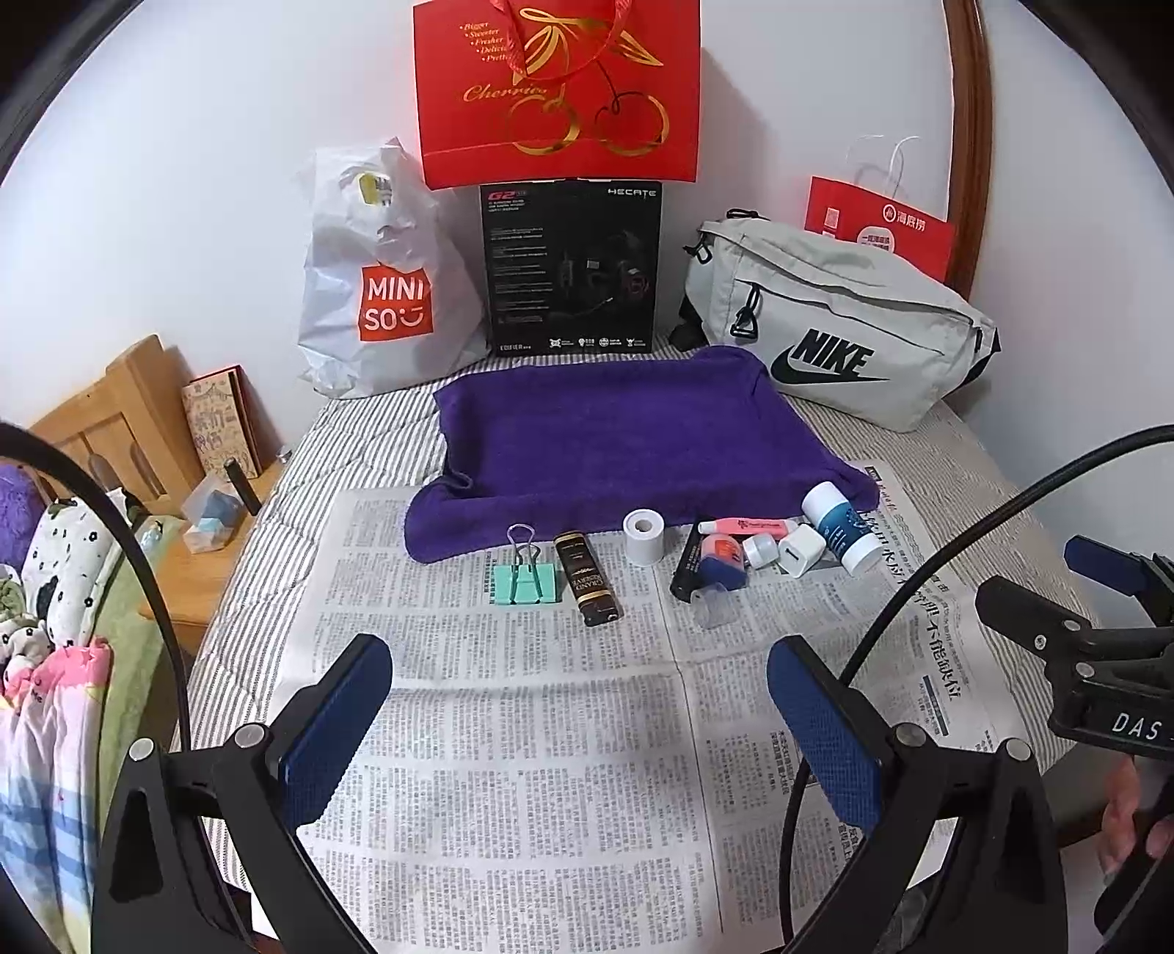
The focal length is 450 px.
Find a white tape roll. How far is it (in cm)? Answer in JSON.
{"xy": [642, 525], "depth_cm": 32.0}
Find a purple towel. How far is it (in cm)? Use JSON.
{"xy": [560, 448], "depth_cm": 41.6}
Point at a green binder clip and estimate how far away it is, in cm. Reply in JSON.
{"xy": [527, 581], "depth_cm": 30.0}
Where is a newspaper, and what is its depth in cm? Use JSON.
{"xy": [552, 783], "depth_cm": 20.9}
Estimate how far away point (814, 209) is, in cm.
47.6
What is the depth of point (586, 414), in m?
0.46
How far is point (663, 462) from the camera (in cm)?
40.0
